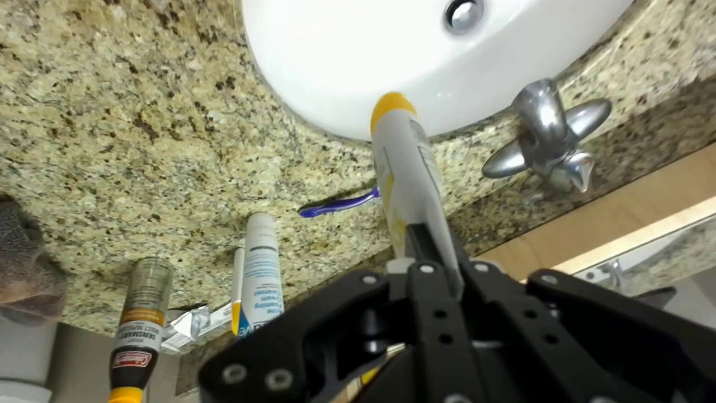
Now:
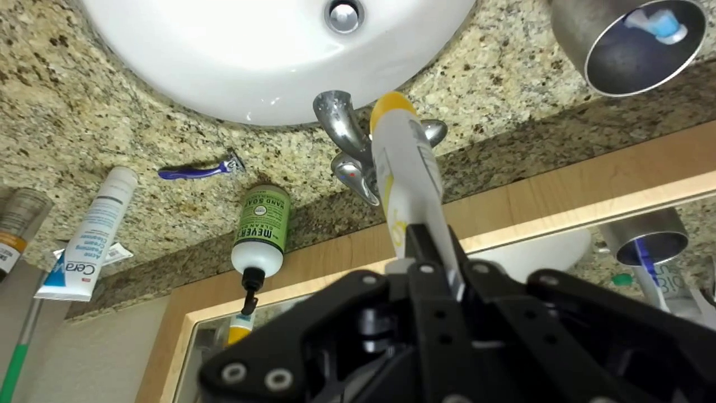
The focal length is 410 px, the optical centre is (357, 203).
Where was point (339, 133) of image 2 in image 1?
[544, 122]
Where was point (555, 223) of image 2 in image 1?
out of view
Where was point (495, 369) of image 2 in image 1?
on the gripper
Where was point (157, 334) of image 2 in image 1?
hidden
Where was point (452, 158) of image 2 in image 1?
[613, 136]
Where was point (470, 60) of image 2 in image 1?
[652, 27]
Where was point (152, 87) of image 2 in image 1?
[306, 118]
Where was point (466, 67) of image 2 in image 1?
[647, 35]
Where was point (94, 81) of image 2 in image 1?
[253, 123]
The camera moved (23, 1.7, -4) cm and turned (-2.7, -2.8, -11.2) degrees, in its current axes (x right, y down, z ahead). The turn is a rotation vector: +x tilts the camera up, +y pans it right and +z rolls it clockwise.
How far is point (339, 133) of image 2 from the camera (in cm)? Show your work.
Same point in image 1: (544, 122)
Lens distortion: small
With the camera's turn undone = (544, 122) rotated by (2.7, 2.8, 11.2) degrees = (585, 141)
Parallax in x = 585 - 339 = 246 px
Pixels from centre = 585 - 357 = 228 px
Depth = (focal length * move right - pixels from centre * move ahead) / parallax = (410 * 23 - 228 * (-4)) / 246 = (9430 - (-912)) / 246 = 10342 / 246 = 42.0 cm
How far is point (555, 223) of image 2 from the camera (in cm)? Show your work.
Same point in image 1: out of view, so can't triangulate
Estimated depth ~ 41.1 cm
